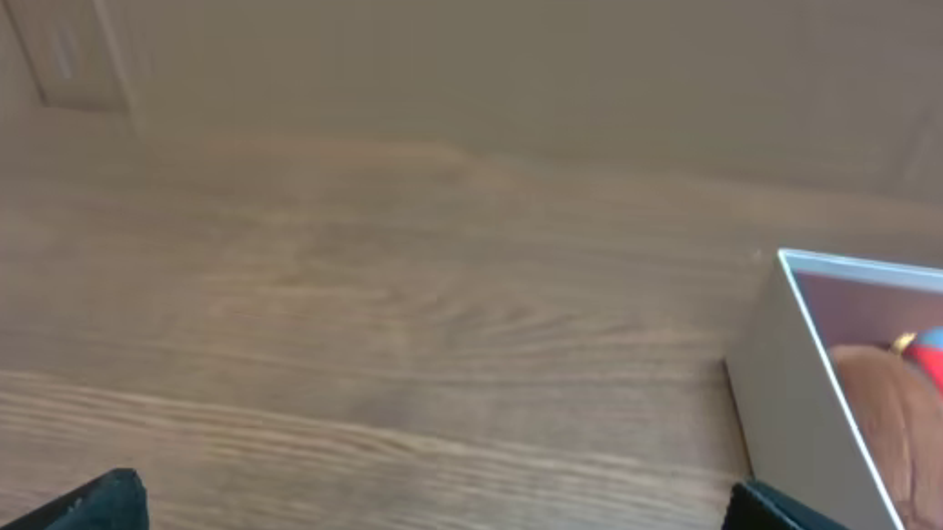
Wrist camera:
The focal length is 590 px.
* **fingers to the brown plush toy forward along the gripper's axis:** 131mm
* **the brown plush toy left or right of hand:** right
